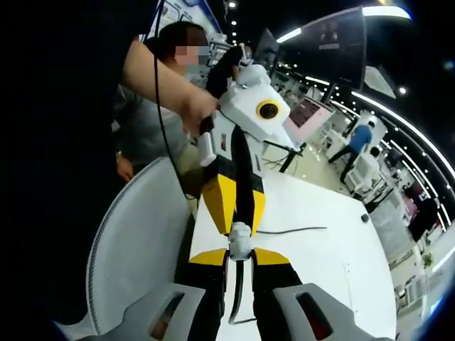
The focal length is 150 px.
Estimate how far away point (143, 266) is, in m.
0.207
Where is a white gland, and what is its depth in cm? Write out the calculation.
Location: (239, 241)
Endpoints: (229, 241), (251, 241)
Size in pixels = 251 - 229 = 22 px
Physical size: about 1.7 cm
Distance from the camera = focal length * physical size / size in pixels = 150 * 1.7 / 22 = 11.6 cm
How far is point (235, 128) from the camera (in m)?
0.185
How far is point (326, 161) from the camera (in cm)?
345.8
